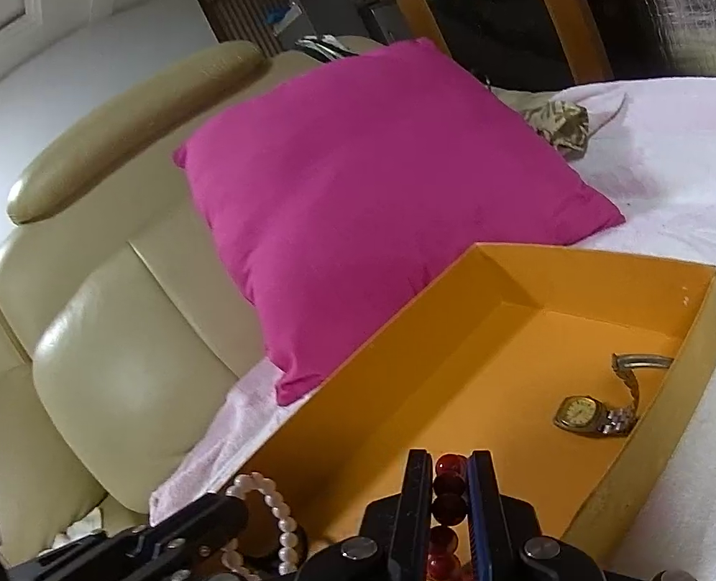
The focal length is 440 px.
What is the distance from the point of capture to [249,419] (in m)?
0.422

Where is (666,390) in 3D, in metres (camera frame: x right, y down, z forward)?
(0.127, 0.039, 0.147)

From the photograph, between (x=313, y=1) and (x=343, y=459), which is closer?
(x=343, y=459)

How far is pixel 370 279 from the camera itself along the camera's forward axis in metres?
0.380

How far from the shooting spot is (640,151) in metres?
0.433

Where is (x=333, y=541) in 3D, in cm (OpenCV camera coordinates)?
(-2.1, 15.5, 24.6)

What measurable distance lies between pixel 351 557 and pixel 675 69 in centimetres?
106.6

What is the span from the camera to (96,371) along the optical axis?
466 millimetres

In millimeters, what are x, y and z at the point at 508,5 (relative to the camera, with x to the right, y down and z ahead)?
(262, -582, 714)

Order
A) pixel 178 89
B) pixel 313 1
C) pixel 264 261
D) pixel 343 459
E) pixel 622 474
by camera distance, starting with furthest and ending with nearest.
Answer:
pixel 313 1
pixel 178 89
pixel 264 261
pixel 343 459
pixel 622 474

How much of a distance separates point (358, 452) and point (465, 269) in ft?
0.531

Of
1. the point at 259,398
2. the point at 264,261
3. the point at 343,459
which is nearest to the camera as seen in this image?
the point at 343,459

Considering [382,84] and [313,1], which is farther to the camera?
[313,1]

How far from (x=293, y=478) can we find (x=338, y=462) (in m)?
0.035

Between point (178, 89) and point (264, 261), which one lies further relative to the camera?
point (178, 89)

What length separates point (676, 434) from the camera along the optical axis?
168 mm

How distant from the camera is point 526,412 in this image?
9.82 inches

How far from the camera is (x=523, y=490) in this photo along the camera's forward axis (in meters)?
0.205

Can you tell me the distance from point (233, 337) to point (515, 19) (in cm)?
77.6

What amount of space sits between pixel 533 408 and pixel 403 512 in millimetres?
189

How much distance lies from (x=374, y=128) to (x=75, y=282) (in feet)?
1.496

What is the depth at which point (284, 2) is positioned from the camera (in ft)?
12.993

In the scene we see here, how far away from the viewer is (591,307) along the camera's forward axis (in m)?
0.278
